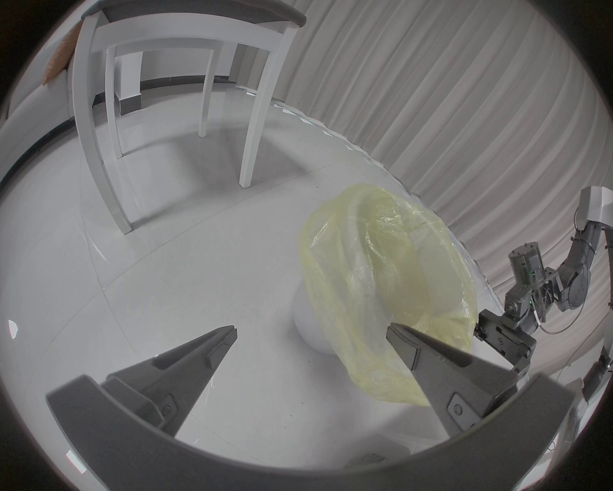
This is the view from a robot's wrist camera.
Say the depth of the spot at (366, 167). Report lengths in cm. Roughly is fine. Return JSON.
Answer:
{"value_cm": 99}
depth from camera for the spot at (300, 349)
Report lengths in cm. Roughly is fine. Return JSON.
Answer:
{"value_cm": 29}
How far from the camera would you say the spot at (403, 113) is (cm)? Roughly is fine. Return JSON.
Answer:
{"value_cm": 81}
